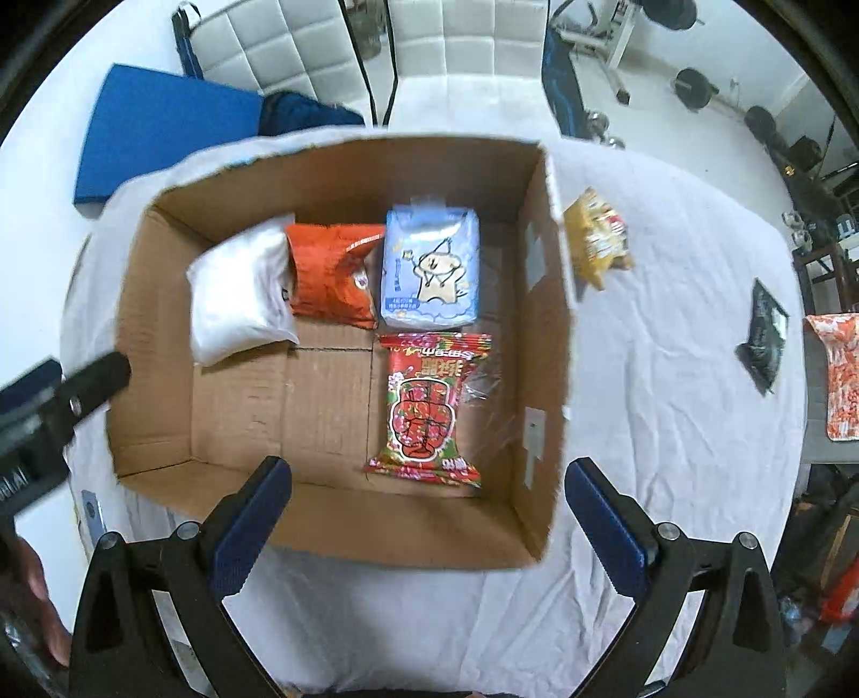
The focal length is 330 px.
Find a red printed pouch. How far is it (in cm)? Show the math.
Location: (430, 364)
Edge pixels: (421, 480), (433, 333)
Span in the image = √((433 − 421)² + (480 − 333)²) = 147 px
True span ≈ 10.7 cm
Depth = focal length × true span ÷ span in the image = 330 × 10.7 ÷ 147 = 24.0 cm
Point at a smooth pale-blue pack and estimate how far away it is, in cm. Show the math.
Location: (430, 267)
Edge pixels: (383, 265), (478, 270)
Span in the image = √((478 − 383)² + (270 − 265)²) = 95 px
True span ≈ 6.8 cm
Depth = focal length × true span ÷ span in the image = 330 × 6.8 ÷ 95 = 23.6 cm
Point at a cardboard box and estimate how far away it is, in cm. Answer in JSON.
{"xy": [189, 430], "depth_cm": 27.1}
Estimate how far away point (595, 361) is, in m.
0.26
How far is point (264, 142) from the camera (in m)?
0.30
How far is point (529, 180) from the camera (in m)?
0.20
